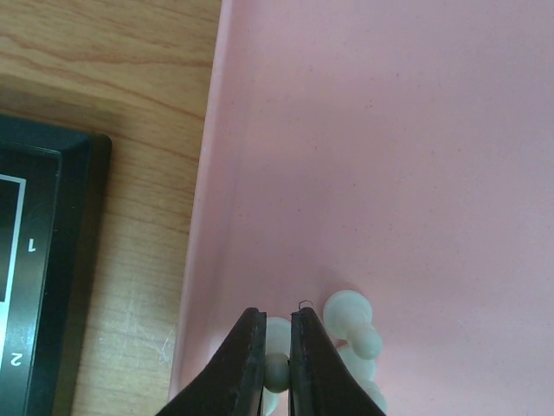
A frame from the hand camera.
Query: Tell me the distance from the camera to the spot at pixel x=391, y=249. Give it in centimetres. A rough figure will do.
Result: 11 cm.
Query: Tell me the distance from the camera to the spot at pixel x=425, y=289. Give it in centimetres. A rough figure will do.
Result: 11 cm.
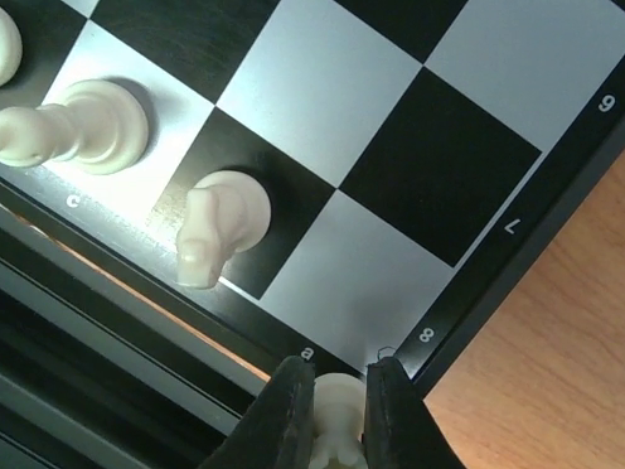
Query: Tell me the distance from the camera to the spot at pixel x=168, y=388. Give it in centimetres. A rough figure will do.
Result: 15 cm.
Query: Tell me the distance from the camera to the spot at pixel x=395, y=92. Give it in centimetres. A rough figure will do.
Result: 10 cm.
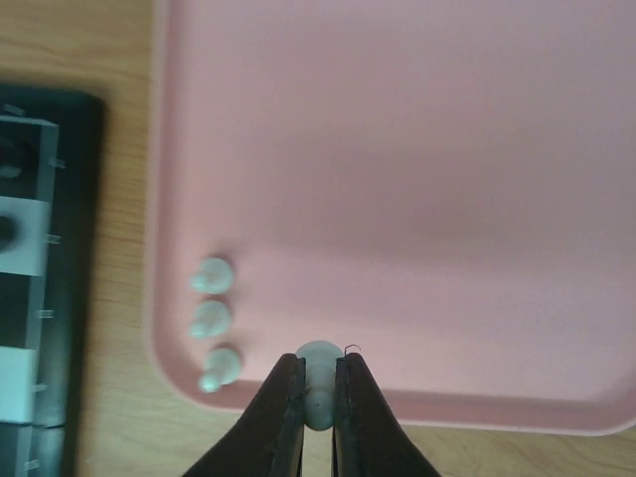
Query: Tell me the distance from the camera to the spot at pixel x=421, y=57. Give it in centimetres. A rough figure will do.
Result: 17 cm.
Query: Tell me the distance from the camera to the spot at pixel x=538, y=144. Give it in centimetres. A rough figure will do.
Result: 17 cm.
